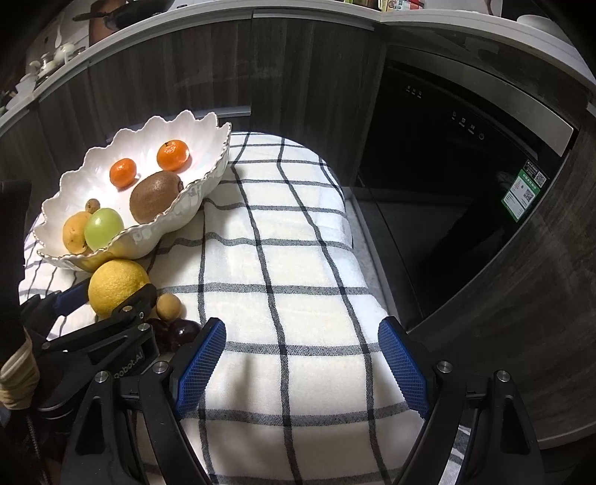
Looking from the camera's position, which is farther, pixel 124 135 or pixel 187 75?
pixel 187 75

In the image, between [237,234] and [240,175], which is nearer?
[237,234]

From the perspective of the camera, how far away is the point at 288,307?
18.1 cm

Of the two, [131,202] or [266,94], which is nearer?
[131,202]

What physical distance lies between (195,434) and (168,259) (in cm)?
16.0

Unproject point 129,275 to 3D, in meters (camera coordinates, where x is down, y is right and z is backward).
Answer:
(0.014, -0.129, -0.137)

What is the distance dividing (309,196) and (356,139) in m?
0.63

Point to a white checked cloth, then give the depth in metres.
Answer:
(298, 299), 0.186 metres

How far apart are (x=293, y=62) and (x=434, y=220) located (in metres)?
0.59

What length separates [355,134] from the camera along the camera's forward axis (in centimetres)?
73.3

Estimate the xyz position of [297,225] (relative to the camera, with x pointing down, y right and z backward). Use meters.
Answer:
(-0.032, -0.004, -0.236)

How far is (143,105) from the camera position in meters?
0.51

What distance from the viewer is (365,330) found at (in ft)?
0.57

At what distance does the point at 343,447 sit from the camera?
0.383 ft

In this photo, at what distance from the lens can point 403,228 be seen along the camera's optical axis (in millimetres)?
574

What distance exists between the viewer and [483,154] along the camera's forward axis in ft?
0.85

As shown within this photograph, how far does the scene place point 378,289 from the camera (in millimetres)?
743

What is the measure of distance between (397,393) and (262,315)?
0.12m
